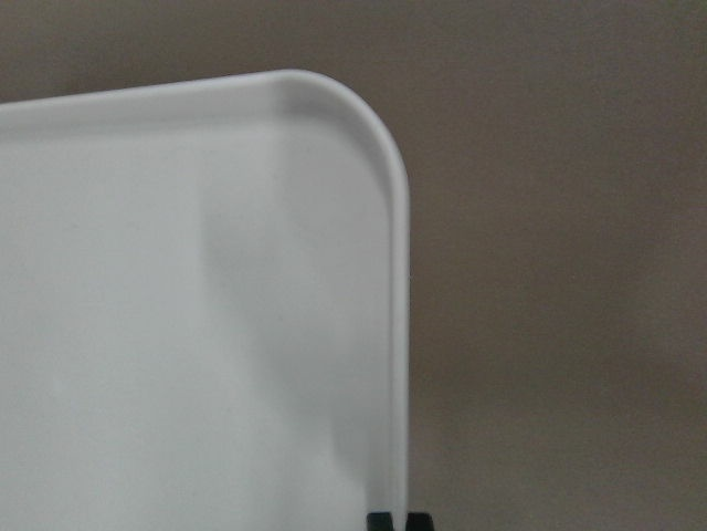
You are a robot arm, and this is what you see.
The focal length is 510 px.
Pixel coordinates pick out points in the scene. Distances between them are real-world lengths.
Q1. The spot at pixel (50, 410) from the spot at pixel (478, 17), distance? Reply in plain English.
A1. It's about 242 mm.

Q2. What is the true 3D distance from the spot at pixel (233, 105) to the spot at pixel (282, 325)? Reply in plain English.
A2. My estimate is 84 mm.

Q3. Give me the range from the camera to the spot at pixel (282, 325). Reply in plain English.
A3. Somewhere near 188 mm.

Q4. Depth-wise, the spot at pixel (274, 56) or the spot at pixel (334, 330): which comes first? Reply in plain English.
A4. Going with the spot at pixel (334, 330).

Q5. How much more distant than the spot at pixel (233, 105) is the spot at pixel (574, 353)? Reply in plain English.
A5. About 42 mm.

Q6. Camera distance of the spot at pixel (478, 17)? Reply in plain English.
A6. 212 mm or so.

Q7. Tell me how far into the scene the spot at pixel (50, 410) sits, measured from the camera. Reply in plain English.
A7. The camera is 213 mm from the spot at pixel (50, 410).

